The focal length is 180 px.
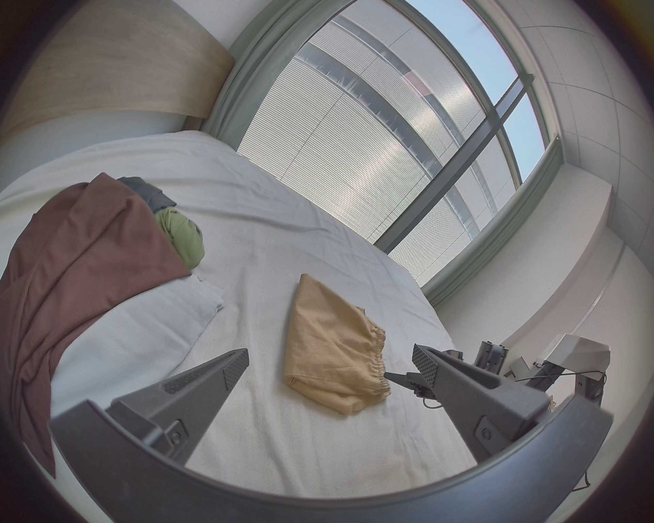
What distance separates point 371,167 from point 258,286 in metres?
1.182

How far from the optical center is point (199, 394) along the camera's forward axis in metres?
0.047

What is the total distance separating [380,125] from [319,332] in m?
1.316

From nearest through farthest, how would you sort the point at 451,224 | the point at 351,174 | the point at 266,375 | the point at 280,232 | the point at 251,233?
the point at 266,375
the point at 251,233
the point at 280,232
the point at 351,174
the point at 451,224

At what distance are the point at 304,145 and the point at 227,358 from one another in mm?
1242

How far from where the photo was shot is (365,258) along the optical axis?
3.100 feet

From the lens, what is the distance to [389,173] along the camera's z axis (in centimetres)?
119.5

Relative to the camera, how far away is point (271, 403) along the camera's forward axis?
0.650 feet

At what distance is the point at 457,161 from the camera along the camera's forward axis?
1.108 m

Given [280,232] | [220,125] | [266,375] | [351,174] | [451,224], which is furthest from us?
[451,224]

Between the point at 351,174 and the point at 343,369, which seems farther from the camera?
the point at 351,174

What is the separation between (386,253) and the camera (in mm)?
1480

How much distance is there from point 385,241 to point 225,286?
138.3 cm

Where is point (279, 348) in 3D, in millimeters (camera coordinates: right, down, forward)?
(-80, 144, 272)

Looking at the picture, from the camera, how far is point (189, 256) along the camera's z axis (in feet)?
0.782

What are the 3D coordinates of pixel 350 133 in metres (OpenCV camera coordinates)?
(0.152, -0.853, 1.004)

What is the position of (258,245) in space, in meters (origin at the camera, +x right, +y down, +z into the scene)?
(-0.172, -0.042, 0.425)

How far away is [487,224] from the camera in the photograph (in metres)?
1.364

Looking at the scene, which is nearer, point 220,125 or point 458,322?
point 220,125

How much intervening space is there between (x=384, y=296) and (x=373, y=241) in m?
0.884

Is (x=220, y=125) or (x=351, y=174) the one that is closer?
(x=220, y=125)

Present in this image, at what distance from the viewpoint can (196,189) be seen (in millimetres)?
399

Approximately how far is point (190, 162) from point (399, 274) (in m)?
1.324
